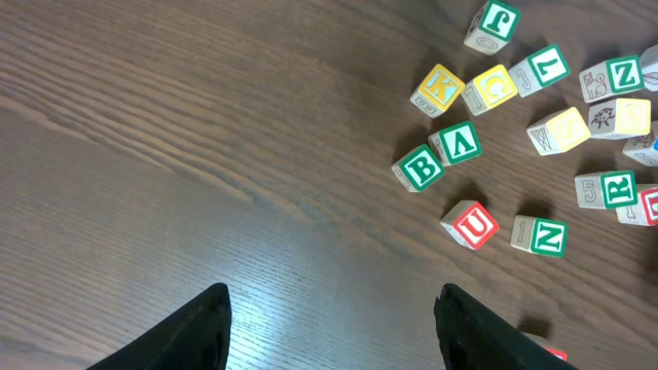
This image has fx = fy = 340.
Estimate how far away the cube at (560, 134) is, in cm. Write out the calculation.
True size ≈ 3.3 cm
Edge pixels: (549, 115), (568, 149)
Size in the image = √((568 - 549)² + (149 - 115)²) = 39 px
Distance = focal length · true size / size in the image = 340 · 3.3 / 39 = 28.8 cm
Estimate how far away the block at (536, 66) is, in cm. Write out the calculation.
True size ≈ 2.9 cm
Edge pixels: (531, 55), (546, 86)
Size in the image = √((546 - 531)² + (86 - 55)²) = 34 px
Distance = focal length · true size / size in the image = 340 · 2.9 / 34 = 29.0 cm
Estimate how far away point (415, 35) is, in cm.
31.0
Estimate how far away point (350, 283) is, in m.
0.306
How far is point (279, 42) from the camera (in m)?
0.308
